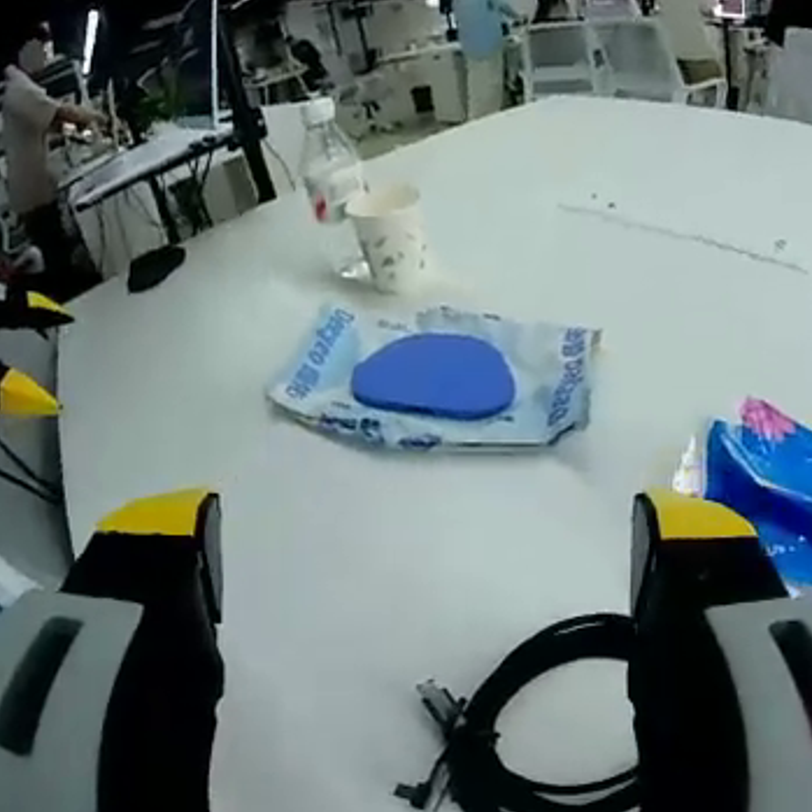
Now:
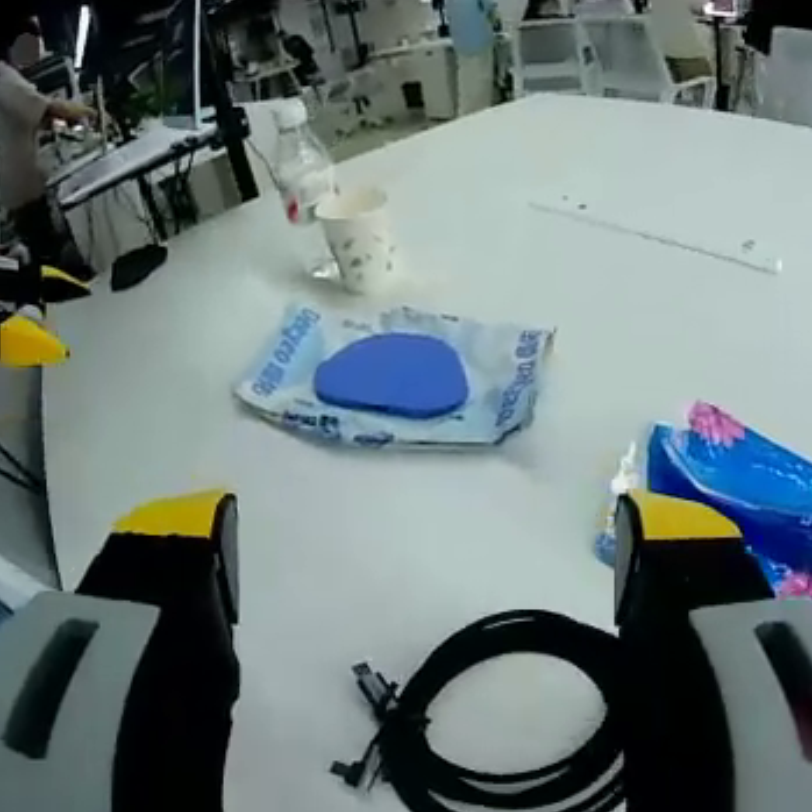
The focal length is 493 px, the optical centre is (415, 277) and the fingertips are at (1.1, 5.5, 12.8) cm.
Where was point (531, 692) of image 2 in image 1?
[603, 699]
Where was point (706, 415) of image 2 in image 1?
[756, 410]
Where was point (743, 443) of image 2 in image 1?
[794, 437]
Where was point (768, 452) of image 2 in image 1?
out of view
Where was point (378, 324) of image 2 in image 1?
[414, 324]
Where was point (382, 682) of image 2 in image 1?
[450, 699]
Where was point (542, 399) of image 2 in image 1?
[594, 397]
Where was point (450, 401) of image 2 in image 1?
[497, 402]
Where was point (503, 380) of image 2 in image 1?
[551, 379]
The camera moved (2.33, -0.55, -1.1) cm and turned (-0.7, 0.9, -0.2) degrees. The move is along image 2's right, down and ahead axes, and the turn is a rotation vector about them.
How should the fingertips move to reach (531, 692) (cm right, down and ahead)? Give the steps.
In image 1: (603, 699)
Lens distortion: too large to triangulate
Depth ≈ 14.5 cm
Right of the camera ≈ 4.8 cm
Down from the camera ≈ 17.2 cm
From the fingertips = (right, down, depth) − fingertips = (4.8, 17.2, 14.5) − (1.1, 5.5, 12.8) = (3.7, 11.7, 1.7) cm
Would closing now pinch that exact spot? no
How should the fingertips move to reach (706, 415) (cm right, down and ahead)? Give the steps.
In image 1: (756, 410)
Lens distortion: too large to triangulate
Depth ≈ 23.7 cm
Right of the camera ≈ 16.5 cm
Down from the camera ≈ 7.8 cm
From the fingertips = (right, down, depth) − fingertips = (16.5, 7.8, 23.7) − (1.1, 5.5, 12.8) = (15.4, 2.3, 10.9) cm
Would closing now pinch that exact spot? no
